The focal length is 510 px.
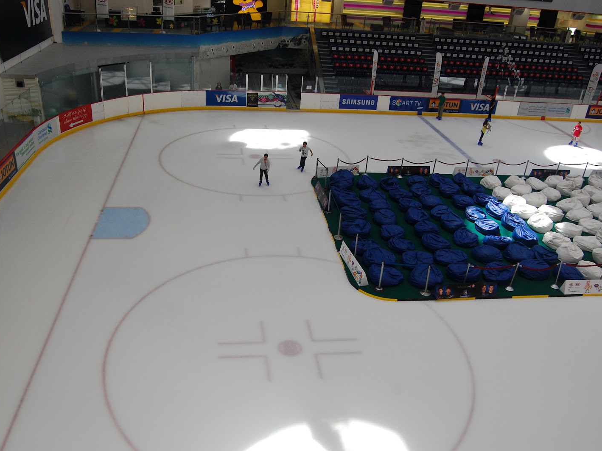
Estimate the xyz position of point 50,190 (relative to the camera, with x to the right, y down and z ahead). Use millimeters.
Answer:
(-7877, -1100, 15983)

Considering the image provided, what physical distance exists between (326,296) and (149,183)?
801 centimetres

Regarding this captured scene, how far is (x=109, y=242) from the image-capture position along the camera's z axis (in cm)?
1354

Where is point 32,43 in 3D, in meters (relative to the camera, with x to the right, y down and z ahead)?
(-12.00, -8.11, 22.68)

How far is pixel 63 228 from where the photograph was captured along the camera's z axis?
14036mm

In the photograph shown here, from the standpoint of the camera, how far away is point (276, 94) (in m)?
26.1

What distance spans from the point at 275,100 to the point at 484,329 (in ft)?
58.3

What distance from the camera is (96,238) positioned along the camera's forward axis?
1365cm

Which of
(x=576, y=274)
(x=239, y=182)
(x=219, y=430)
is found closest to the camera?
(x=219, y=430)

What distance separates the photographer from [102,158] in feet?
61.0

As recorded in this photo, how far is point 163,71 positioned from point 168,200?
35.5ft

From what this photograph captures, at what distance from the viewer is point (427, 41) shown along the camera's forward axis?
35207 millimetres

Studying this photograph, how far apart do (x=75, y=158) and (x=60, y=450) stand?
42.1 ft

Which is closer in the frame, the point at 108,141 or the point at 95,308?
the point at 95,308

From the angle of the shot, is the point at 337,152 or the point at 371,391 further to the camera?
the point at 337,152

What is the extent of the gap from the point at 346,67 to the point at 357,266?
22.3 metres

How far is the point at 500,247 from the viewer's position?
1466cm

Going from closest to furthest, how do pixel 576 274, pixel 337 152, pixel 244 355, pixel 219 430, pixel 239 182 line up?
pixel 219 430
pixel 244 355
pixel 576 274
pixel 239 182
pixel 337 152

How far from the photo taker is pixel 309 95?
2659 cm

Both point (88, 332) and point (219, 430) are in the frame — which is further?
point (88, 332)

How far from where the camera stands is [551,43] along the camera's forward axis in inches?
1430

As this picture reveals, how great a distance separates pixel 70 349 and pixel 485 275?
31.9 ft

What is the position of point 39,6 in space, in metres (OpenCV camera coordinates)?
(-12.00, -10.04, 23.31)
